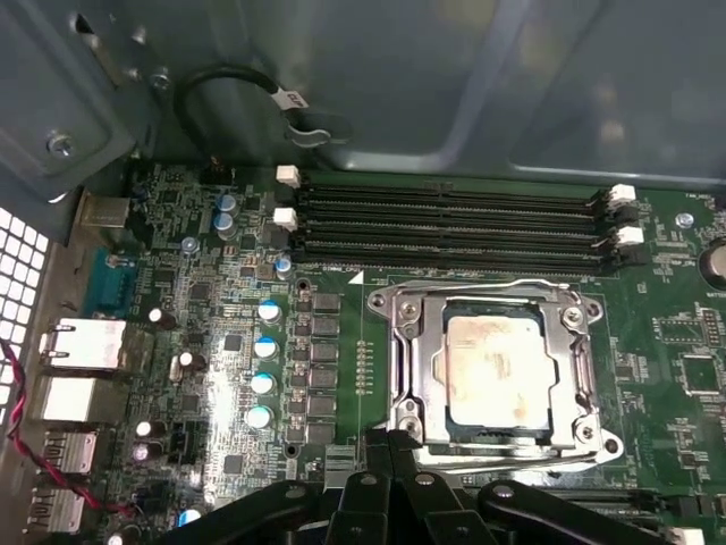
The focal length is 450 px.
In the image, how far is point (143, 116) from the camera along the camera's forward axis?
15.7cm

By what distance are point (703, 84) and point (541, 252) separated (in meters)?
0.082

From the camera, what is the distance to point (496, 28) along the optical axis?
0.139 meters

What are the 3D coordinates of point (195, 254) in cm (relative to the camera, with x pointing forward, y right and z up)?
(19.4, -7.1, 1.0)

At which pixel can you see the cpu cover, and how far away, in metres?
(496,300), 0.188 metres

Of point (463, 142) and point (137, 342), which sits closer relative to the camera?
point (137, 342)

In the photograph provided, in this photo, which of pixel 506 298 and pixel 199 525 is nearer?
pixel 199 525

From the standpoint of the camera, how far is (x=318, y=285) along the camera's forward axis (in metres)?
0.192

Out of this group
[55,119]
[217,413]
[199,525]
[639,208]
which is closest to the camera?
[199,525]

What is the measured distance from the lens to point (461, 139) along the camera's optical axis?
0.626ft

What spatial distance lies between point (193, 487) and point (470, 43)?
18.3 centimetres

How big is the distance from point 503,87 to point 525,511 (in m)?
0.136

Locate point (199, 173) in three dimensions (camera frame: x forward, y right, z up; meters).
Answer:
(0.206, -0.074, 0.048)

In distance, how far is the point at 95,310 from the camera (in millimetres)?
175

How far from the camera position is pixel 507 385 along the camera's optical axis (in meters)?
0.176

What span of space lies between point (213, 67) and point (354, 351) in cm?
11.7

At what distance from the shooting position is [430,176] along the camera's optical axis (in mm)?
211

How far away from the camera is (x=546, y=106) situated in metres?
0.169
